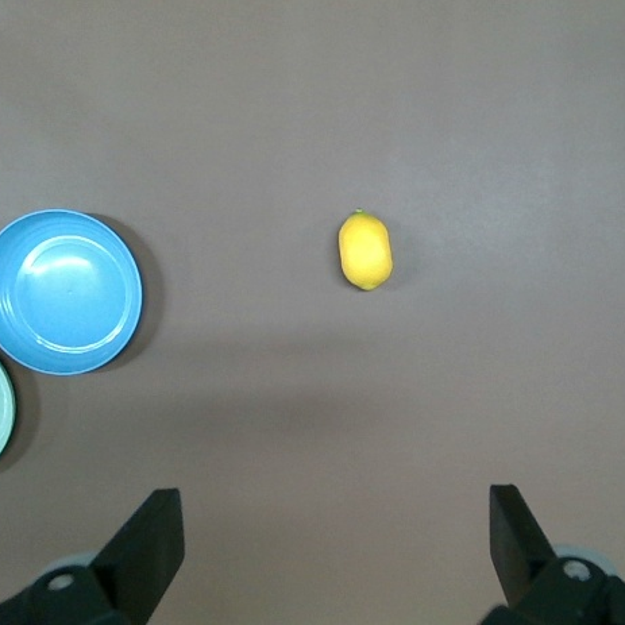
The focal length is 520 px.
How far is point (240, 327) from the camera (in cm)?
64.4
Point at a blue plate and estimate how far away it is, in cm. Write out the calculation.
Pixel: (61, 294)
Opposite edges: (60, 209), (60, 374)
Span in the image = 374 − 209 = 165 px
True span ≈ 19.9 cm
Distance from the camera = focal length × true span / span in the image = 520 × 19.9 / 165 = 62.7 cm
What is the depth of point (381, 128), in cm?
62.2
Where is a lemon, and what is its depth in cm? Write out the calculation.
Pixel: (363, 236)
Opposite edges: (359, 209), (371, 289)
Span in the image = √((371 − 359)² + (289 − 209)²) = 81 px
True span ≈ 9.1 cm
Distance from the camera = focal length × true span / span in the image = 520 × 9.1 / 81 = 58.4 cm
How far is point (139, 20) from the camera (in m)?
0.619
